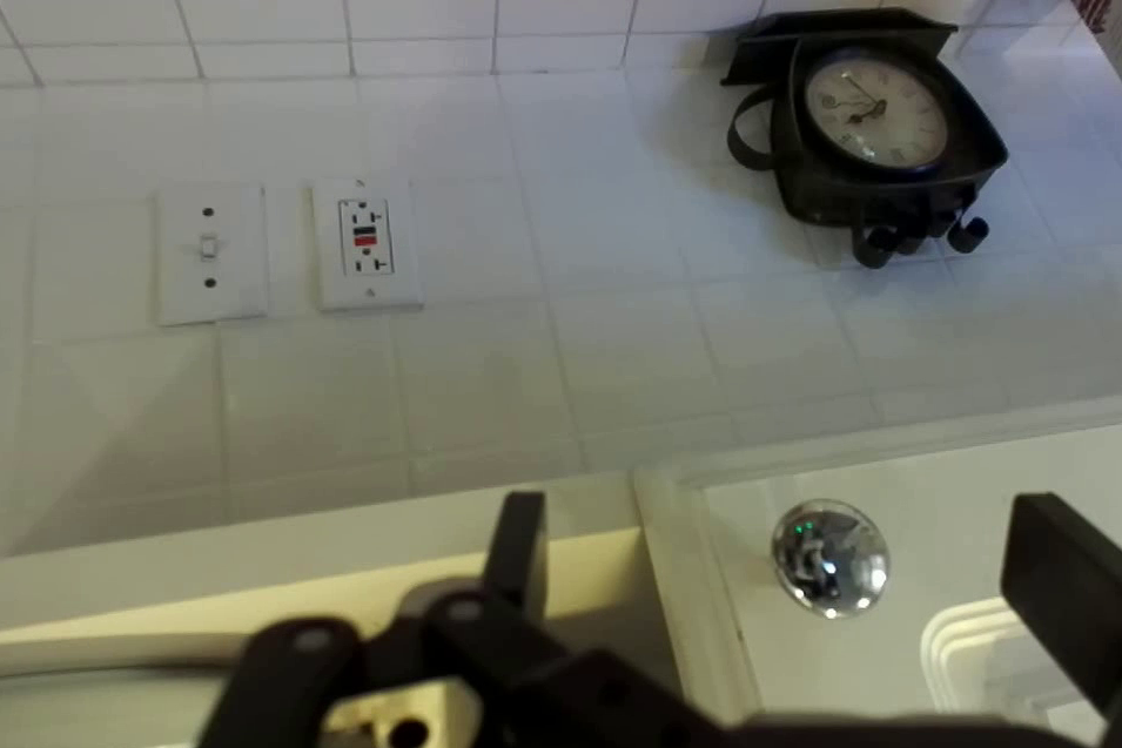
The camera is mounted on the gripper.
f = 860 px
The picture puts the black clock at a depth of 69.9 cm.
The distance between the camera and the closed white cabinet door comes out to 24.1 cm.
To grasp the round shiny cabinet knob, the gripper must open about 2.8 cm.
